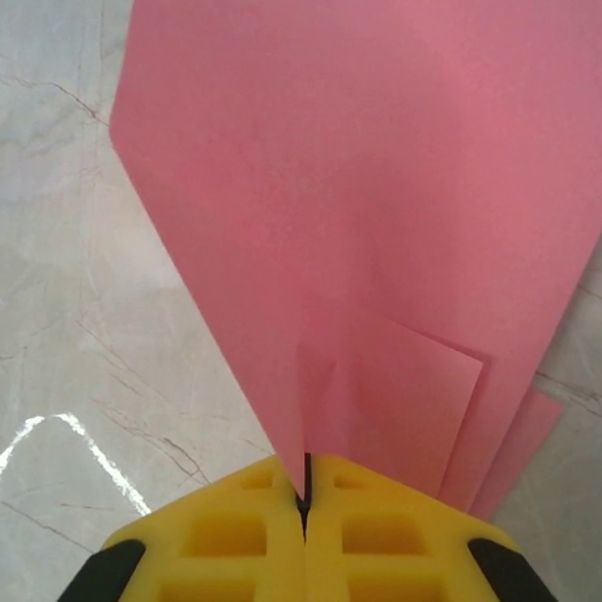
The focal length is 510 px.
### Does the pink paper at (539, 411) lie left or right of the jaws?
Right.

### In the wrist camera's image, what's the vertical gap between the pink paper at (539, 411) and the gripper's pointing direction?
15mm up.

